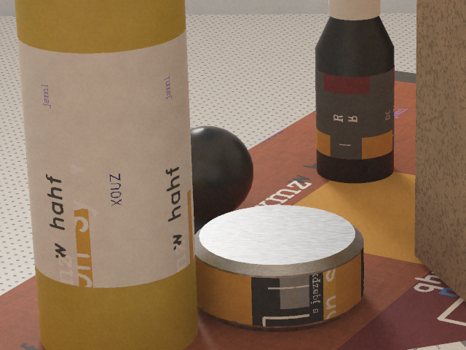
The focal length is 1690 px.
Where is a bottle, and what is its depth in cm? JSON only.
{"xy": [354, 95], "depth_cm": 97.3}
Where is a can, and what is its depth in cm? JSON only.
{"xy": [279, 267], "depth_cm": 79.4}
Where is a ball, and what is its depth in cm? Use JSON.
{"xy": [218, 171], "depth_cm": 91.7}
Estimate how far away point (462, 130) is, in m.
0.80
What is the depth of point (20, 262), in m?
2.96
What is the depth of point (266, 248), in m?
0.81
